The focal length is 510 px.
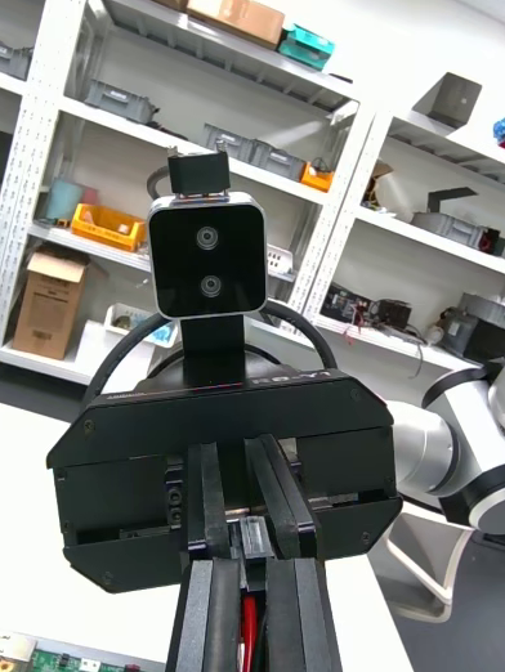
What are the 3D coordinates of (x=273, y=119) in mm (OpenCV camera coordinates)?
(113, -1153, 2692)

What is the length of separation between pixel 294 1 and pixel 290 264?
1.283m

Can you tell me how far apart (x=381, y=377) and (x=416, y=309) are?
0.454m

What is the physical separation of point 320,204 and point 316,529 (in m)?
2.383

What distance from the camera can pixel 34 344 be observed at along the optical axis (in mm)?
2451

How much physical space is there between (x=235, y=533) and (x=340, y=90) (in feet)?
7.935

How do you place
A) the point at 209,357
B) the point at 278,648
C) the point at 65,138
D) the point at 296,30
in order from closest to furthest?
the point at 278,648, the point at 209,357, the point at 296,30, the point at 65,138

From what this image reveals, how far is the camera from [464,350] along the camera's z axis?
2721 mm

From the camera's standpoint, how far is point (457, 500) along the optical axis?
0.394 metres

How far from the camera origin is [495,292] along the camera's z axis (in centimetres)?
297.3

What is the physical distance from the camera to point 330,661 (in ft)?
0.253

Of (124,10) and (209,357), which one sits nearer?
(209,357)

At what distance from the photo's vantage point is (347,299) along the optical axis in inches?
102.14

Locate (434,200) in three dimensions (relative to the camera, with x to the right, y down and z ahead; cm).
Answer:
(100.7, -75.3, 277.3)

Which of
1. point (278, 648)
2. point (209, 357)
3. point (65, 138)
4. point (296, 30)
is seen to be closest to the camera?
point (278, 648)

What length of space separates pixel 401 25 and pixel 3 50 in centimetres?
189.0

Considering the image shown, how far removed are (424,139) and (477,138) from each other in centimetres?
25.6

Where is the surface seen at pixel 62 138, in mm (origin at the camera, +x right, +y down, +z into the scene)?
(-917, -957, 2471)

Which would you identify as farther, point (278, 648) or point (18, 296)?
point (18, 296)

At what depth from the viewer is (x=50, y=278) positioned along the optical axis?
238.0cm

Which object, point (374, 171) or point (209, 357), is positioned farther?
point (374, 171)

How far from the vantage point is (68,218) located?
8.182ft

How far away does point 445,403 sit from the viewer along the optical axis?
42.5 centimetres
